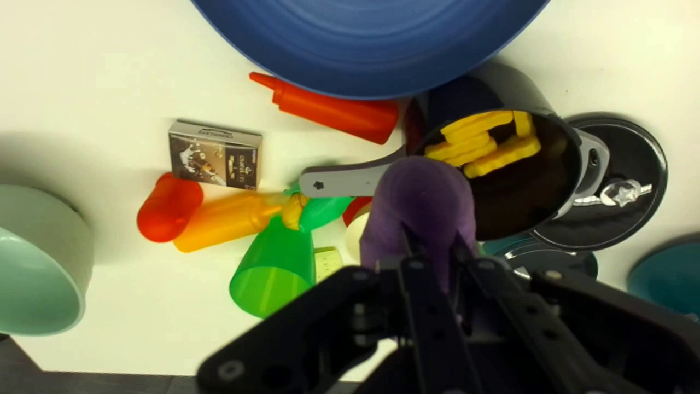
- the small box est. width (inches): 2.0
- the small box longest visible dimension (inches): 3.0
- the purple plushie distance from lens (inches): 6.4
